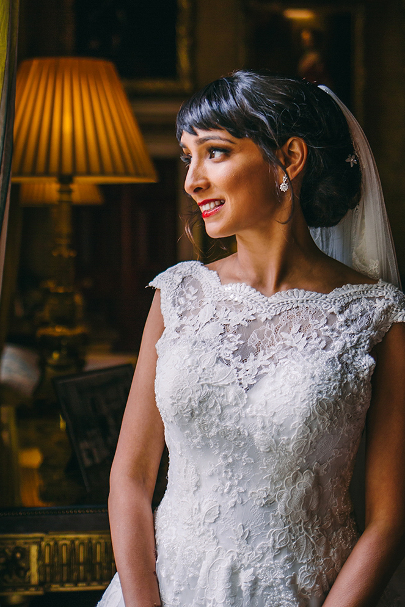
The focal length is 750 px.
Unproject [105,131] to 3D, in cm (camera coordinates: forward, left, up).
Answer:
(229, 31, 54)

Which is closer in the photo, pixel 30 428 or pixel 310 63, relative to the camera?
pixel 30 428

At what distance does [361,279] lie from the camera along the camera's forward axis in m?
1.51

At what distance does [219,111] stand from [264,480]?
0.68 m

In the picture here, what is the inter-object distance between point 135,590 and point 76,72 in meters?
1.57

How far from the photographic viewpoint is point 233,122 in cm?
140

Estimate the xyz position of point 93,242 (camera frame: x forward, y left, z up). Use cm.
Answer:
(818, 121, 68)

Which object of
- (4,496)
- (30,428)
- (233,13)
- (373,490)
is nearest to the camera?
(373,490)

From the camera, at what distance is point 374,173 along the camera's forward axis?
5.13 ft

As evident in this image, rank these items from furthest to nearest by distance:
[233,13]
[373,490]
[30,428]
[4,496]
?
1. [233,13]
2. [30,428]
3. [4,496]
4. [373,490]

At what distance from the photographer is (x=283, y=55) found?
8026mm

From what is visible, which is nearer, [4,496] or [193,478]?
[193,478]

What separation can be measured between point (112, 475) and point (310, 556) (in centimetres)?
40

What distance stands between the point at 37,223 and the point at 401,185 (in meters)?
4.05

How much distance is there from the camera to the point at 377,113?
827 centimetres

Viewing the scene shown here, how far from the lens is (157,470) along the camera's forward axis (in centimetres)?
150

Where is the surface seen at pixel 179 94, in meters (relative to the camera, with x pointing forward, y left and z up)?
(7.86, 0.25, 2.25)

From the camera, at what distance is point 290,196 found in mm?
1477

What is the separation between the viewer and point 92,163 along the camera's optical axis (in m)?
2.25

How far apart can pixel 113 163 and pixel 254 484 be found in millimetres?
1235

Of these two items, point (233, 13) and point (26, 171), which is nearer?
point (26, 171)

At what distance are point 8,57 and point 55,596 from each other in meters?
1.59

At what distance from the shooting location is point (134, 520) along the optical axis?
56.9 inches
